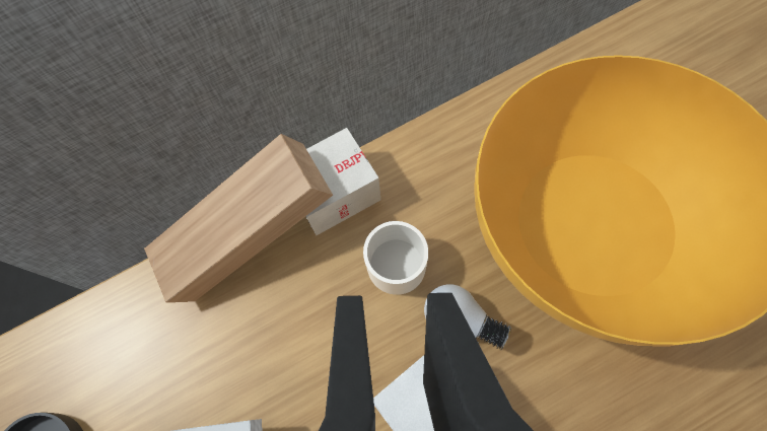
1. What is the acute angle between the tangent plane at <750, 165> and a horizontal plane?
75°.
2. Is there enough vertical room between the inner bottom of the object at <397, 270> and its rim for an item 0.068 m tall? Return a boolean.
False
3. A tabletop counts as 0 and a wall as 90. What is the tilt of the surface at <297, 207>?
90°.
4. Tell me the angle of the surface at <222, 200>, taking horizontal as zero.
23°.
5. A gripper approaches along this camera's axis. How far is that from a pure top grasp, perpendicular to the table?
19°.
